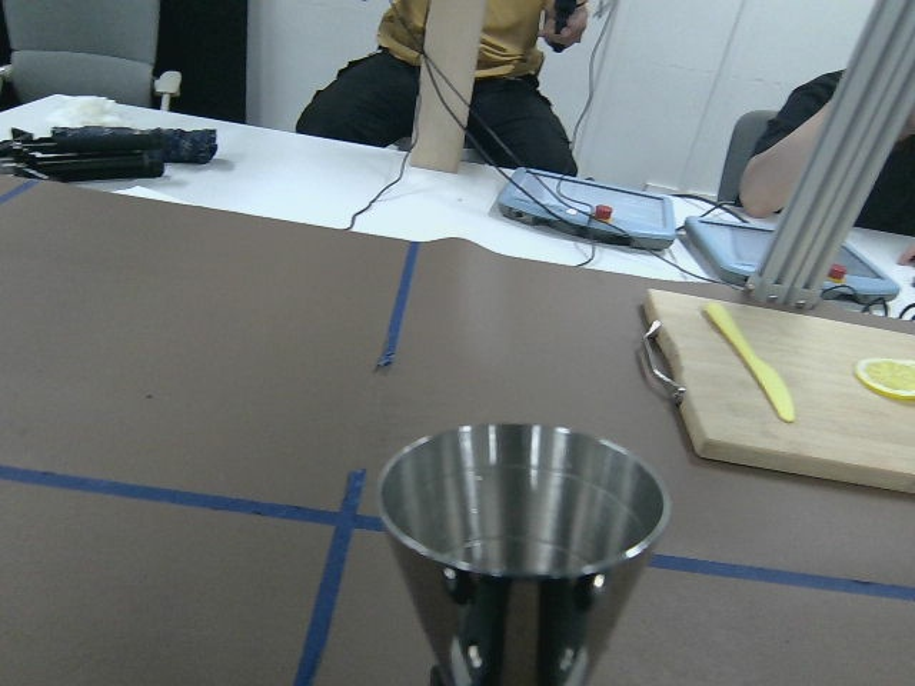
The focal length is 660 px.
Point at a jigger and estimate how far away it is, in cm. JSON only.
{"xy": [525, 528], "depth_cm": 13.4}
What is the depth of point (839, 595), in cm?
38.0
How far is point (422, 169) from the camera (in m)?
1.269
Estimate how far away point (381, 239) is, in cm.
70.3
